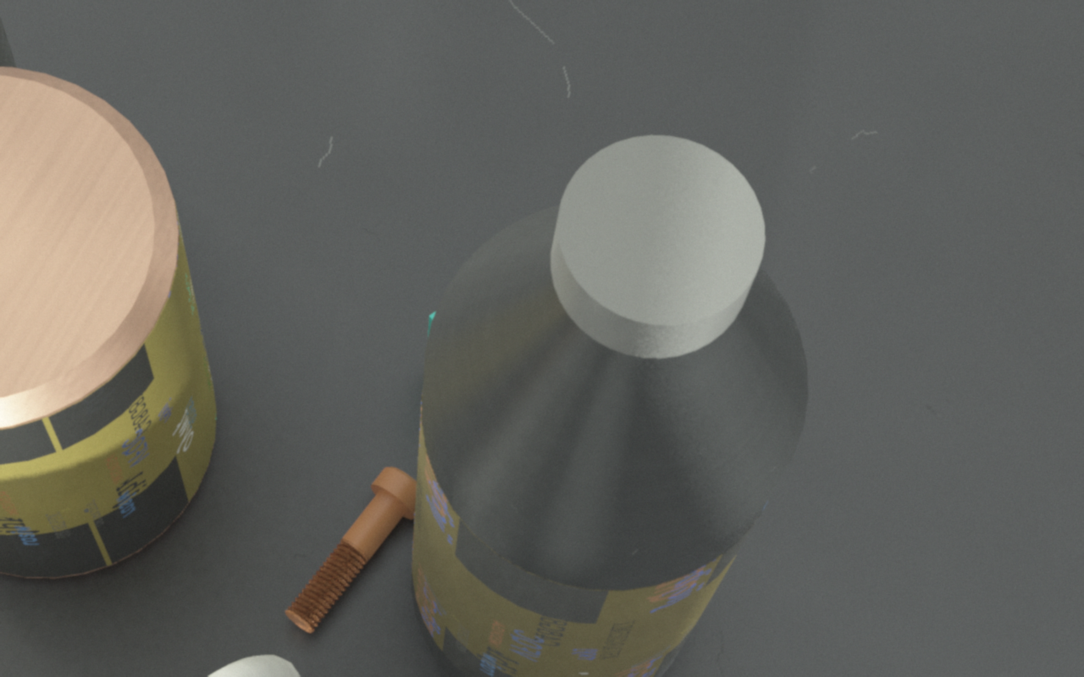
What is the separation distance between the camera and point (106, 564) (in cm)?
47.2

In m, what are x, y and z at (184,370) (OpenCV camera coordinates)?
(-0.072, 0.006, 0.424)

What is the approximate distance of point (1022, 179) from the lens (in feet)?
1.74

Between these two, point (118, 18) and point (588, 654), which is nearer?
point (588, 654)

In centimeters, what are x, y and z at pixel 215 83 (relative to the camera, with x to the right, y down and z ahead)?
(-8.1, -6.4, 52.4)

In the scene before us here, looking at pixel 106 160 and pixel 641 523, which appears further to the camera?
pixel 106 160

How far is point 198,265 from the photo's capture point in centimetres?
50.6

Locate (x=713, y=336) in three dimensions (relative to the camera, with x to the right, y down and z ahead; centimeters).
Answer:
(2.5, 0.0, 30.8)

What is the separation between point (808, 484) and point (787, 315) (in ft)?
0.48

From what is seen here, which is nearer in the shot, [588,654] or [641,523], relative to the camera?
[641,523]

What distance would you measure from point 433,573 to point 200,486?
0.291 ft

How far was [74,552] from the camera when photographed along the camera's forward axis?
456mm

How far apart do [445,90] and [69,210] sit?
0.16 metres

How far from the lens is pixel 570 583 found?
0.36 metres

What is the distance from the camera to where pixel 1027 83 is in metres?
0.54

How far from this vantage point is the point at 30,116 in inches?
15.60

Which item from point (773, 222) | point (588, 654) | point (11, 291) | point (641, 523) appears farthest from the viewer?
point (773, 222)

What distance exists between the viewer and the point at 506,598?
0.39 m

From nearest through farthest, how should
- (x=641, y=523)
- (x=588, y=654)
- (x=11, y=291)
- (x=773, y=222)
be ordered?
1. (x=641, y=523)
2. (x=11, y=291)
3. (x=588, y=654)
4. (x=773, y=222)

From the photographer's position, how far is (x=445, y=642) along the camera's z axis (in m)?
0.45

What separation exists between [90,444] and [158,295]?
1.40 inches

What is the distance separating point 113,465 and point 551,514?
118mm

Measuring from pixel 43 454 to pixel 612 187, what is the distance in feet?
0.48
